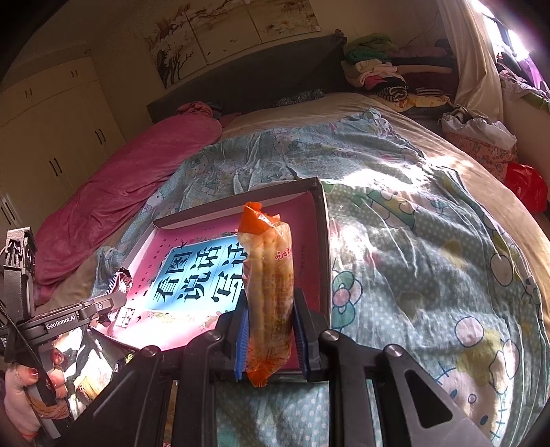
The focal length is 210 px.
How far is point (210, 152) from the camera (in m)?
0.60
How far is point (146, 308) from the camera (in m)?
0.23
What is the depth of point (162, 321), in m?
0.20
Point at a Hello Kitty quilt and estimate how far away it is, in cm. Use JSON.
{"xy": [430, 276], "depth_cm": 13.9}
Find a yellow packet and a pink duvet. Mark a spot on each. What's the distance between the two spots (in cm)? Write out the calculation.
Yellow packet: pixel (264, 236), depth ≈ 10.0 cm
Pink duvet: pixel (144, 163), depth ≈ 65.4 cm
Gap across the image ≈ 56.3 cm
Depth gap = 65.4 − 10.0 = 55.4 cm
Straight-line distance = √(gap across the image² + depth gap²) = √(56.3² + 55.4²) = 79.0 cm
